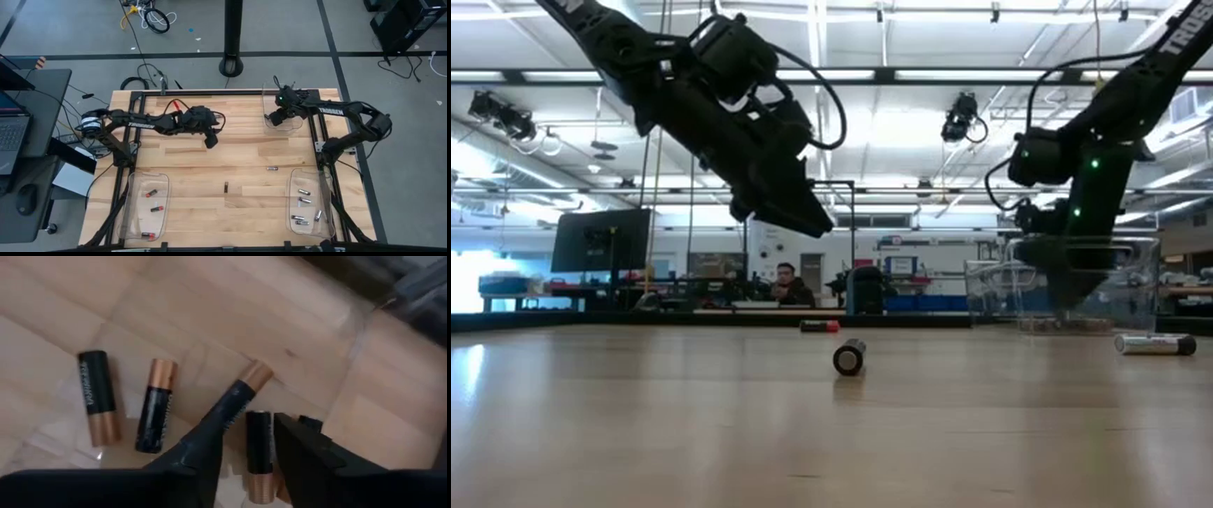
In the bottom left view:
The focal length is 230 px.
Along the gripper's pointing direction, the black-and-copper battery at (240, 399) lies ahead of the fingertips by 1.4 centimetres.
